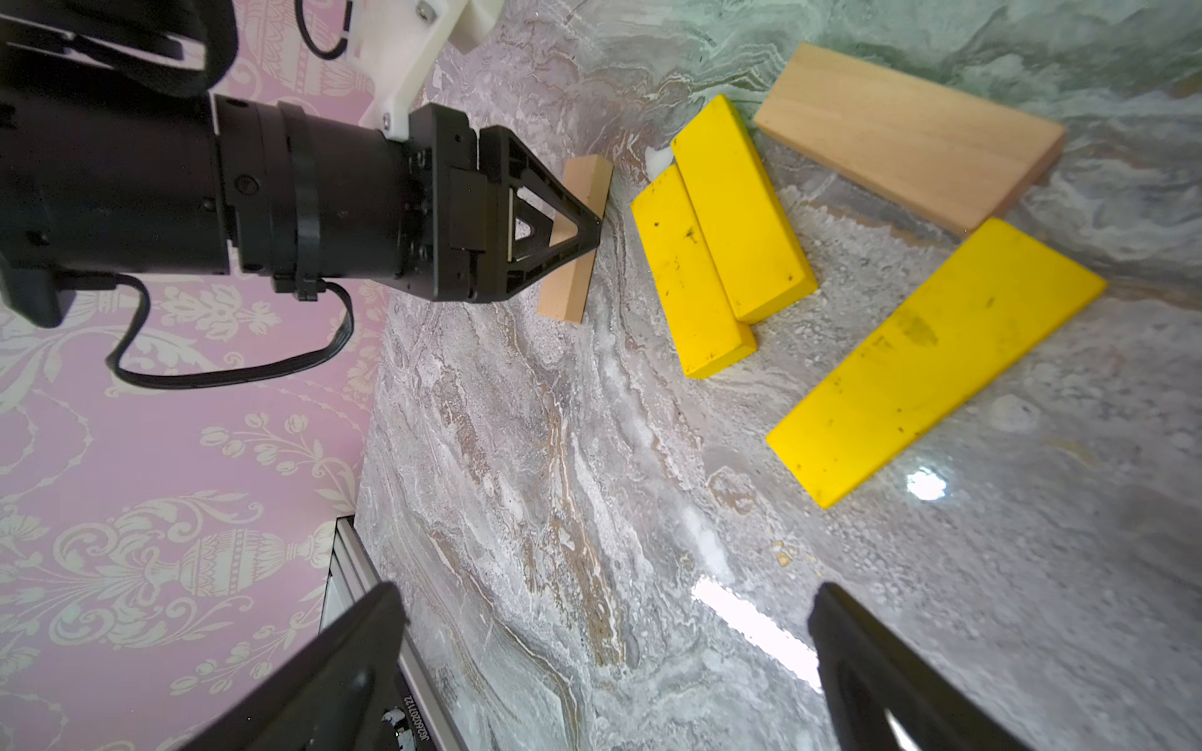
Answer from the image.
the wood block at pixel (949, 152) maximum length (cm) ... 9
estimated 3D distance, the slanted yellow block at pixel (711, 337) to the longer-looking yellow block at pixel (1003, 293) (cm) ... 9
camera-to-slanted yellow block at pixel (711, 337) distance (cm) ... 18
